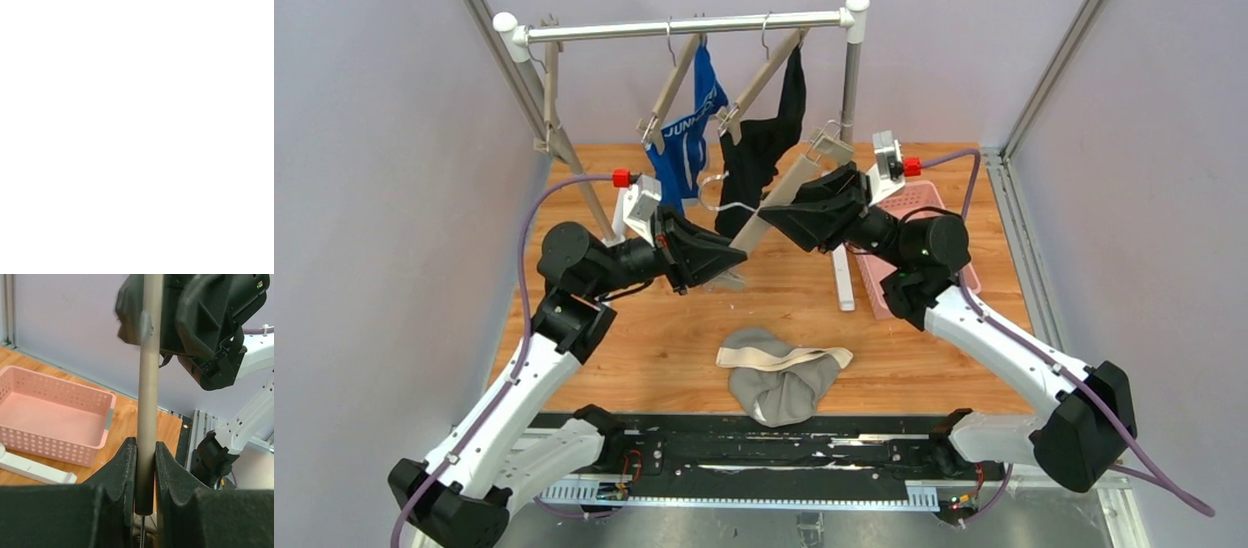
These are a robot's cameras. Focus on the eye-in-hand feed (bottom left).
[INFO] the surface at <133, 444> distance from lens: 132 mm
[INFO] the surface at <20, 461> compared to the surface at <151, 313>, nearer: the surface at <151, 313>
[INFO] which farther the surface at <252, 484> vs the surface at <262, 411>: the surface at <252, 484>
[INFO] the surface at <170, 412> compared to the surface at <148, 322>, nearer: the surface at <148, 322>
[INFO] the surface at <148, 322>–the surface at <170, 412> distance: 792 mm
